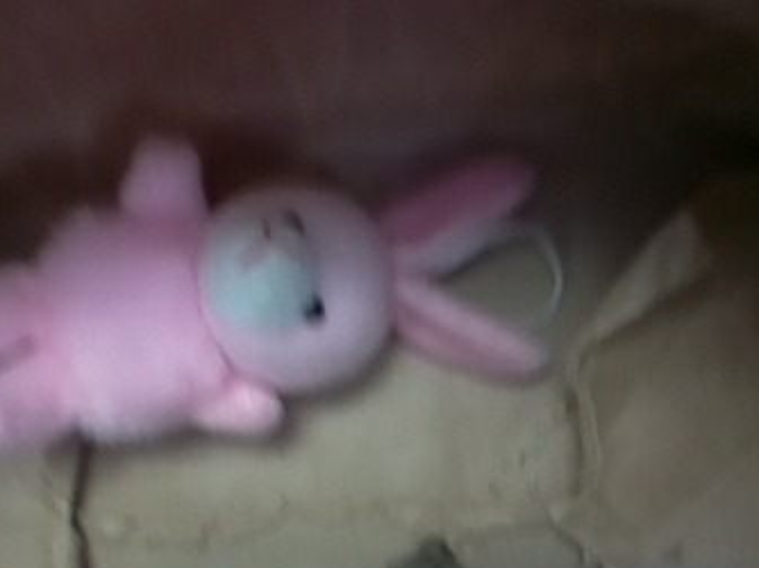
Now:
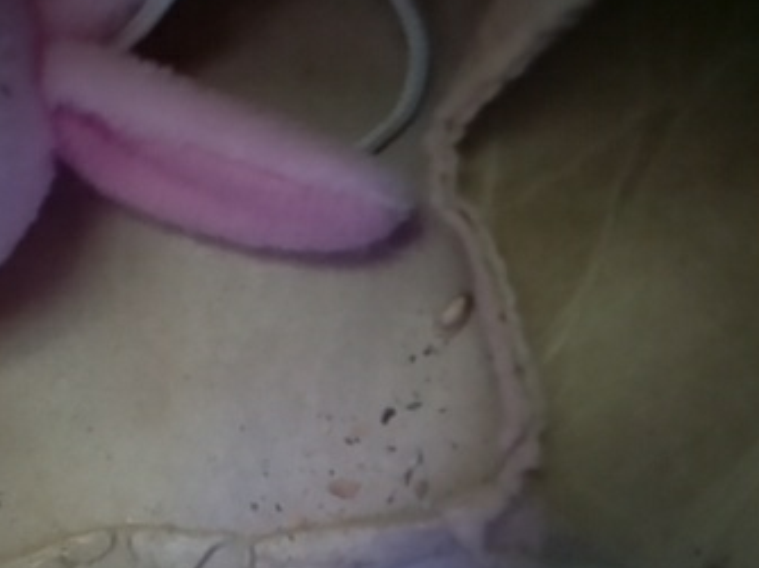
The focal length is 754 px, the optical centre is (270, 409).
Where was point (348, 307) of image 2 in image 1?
[509, 404]
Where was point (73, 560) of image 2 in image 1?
[354, 515]
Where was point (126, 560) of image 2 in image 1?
[382, 516]
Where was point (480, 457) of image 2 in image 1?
[567, 484]
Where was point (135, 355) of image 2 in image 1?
[399, 415]
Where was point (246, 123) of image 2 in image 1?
[482, 322]
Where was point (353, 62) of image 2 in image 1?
[526, 287]
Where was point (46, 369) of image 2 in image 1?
[352, 417]
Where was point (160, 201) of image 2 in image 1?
[429, 346]
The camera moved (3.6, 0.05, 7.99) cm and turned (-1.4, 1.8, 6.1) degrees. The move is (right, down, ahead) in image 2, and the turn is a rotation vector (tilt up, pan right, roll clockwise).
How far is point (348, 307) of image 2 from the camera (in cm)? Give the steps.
In image 1: (509, 404)
Lens distortion: small
Corrected for the turn = (509, 404) rotated by (1.4, -1.8, -6.1) degrees = (481, 362)
Parallax in x = 481 - 348 = 133 px
Pixels from centre = 481 - 270 = 211 px
Depth = (focal length * move right - pixels from centre * move ahead) / parallax = (754 * 3.6 - 211 * 7.99) / 133 = (2714.4 - 1685.89) / 133 = 1028.51 / 133 = 7.7 cm
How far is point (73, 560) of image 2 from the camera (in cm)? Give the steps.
In image 1: (354, 515)
Lens distortion: small
Corrected for the turn = (354, 515) rotated by (1.4, -1.8, -6.1) degrees = (340, 488)
Parallax in x = 340 - 73 = 267 px
Pixels from centre = 340 - 270 = 70 px
Depth = (focal length * move right - pixels from centre * move ahead) / parallax = (754 * 3.6 - 70 * 7.99) / 267 = (2714.4 - 559.3) / 267 = 2155.1 / 267 = 8.1 cm
